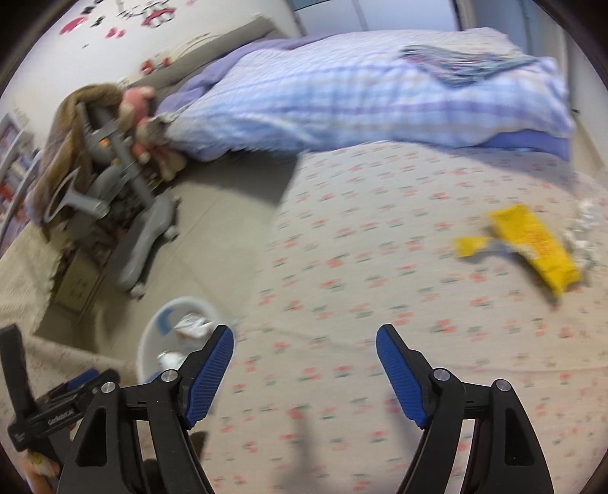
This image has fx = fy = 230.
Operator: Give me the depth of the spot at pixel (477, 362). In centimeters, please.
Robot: approximately 14.9 centimeters
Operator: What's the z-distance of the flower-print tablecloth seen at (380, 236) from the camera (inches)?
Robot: approximately 9.7 inches
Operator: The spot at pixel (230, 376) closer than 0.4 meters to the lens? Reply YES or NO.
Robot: YES
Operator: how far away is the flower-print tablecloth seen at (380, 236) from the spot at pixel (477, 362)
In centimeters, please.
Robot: approximately 16.4 centimeters
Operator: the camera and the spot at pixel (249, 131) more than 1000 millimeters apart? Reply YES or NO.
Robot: NO
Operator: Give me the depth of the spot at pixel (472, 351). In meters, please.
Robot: approximately 0.155 meters
